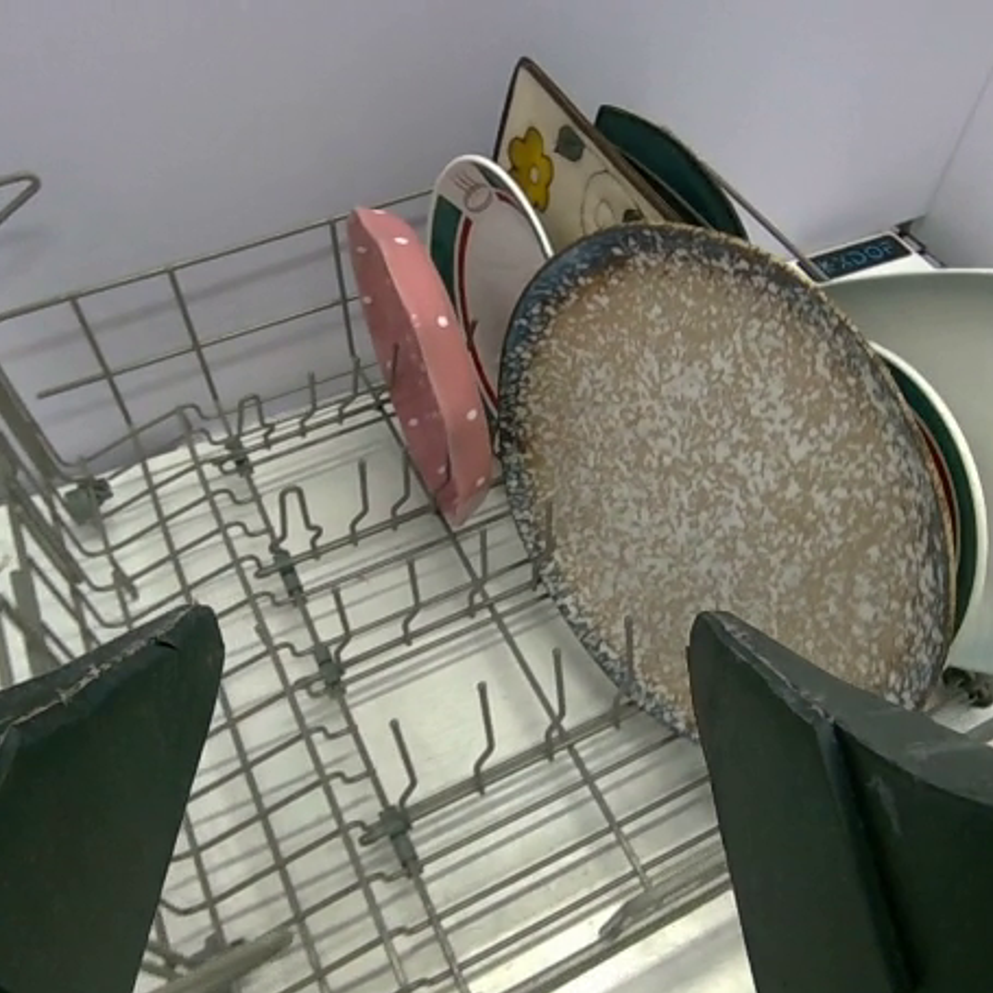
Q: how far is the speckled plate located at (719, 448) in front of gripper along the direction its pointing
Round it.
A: 8 inches more.
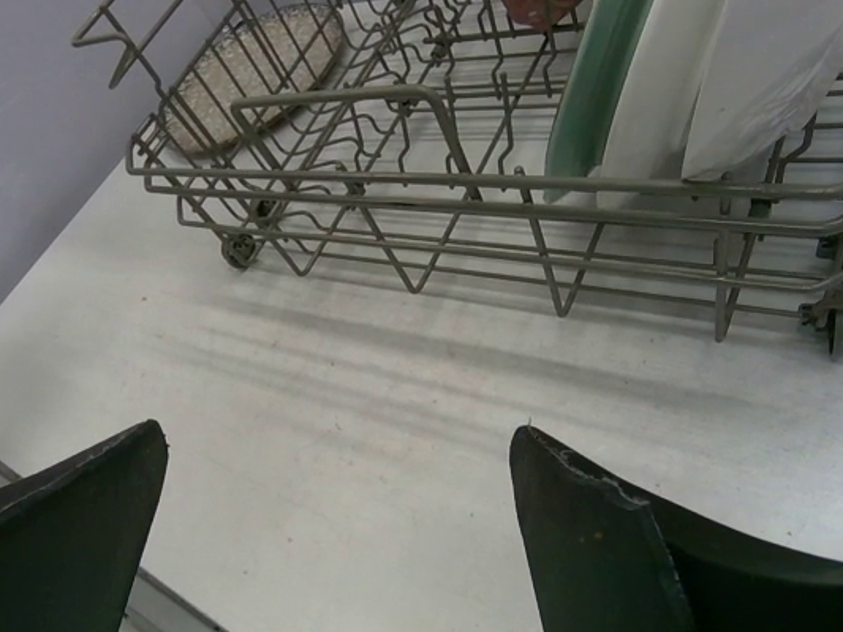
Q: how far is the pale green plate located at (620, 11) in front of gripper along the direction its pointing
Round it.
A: 9 inches more.
